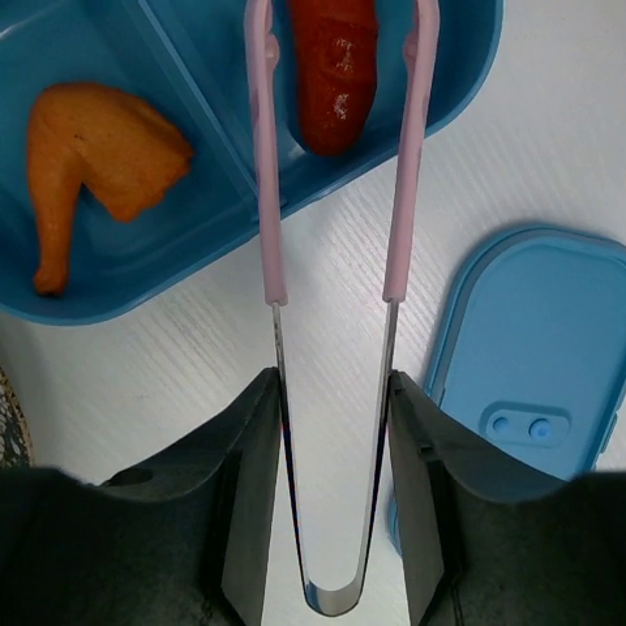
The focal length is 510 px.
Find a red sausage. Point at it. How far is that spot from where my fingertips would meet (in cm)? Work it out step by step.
Where the fingertips would meet: pixel (338, 383), depth ≈ 14.9 cm
Red sausage: pixel (335, 31), depth ≈ 15.9 cm
Forward = object depth - fingertip depth = 15.9 - 14.9 = 1.0 cm
Right of the fingertips ≈ -0.1 cm
Down from the fingertips ≈ -10.9 cm
Distance = sqrt(forward^2 + right^2 + down^2) = sqrt(1.0^2 + (-0.1)^2 + (-10.9)^2) = 10.9 cm
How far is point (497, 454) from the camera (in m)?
0.09
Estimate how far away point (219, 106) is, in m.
0.18
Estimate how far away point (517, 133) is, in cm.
20.9
